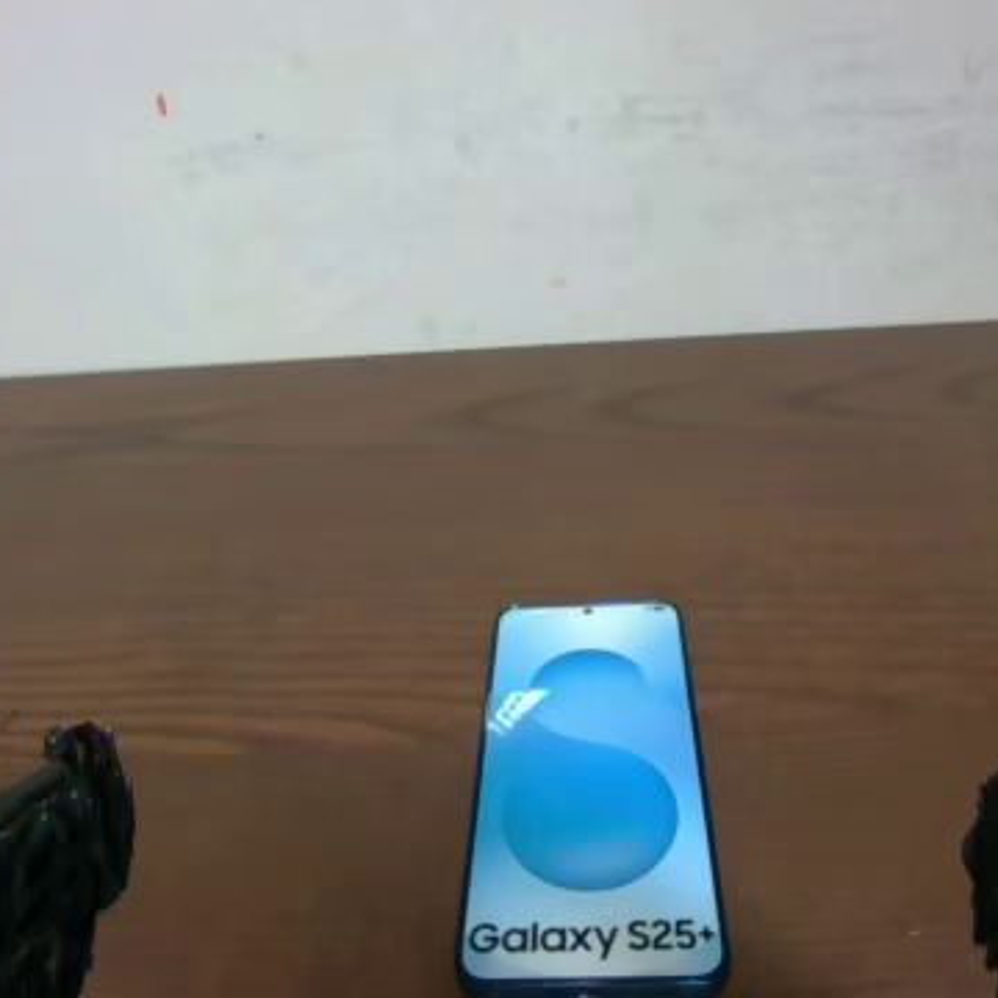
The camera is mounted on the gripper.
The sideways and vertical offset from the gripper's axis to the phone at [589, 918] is 1.1 centimetres to the right and 14.3 centimetres down.
